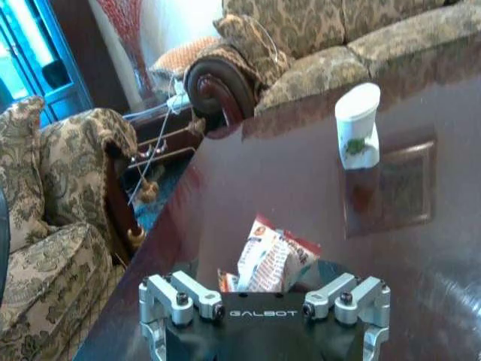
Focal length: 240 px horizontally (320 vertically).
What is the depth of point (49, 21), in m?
1.738
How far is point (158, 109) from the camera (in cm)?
147.5
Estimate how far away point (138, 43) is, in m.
1.951
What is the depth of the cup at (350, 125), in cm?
32.8
